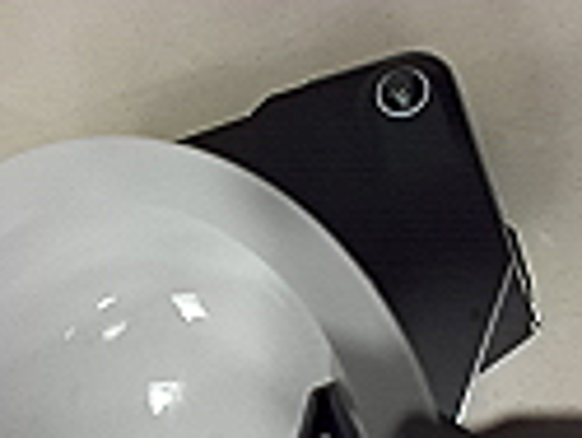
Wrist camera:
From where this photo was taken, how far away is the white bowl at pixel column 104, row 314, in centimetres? I'd say 19.5 centimetres.
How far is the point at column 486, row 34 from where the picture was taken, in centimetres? Somewhere near 68.1 centimetres.
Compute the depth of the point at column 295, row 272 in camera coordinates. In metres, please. Close to 0.160 metres.
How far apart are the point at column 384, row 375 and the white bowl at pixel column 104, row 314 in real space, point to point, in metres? Somewhere around 0.129 metres.
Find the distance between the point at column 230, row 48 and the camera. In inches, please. Maybe 33.2 inches.
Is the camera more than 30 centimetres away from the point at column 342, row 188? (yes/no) yes
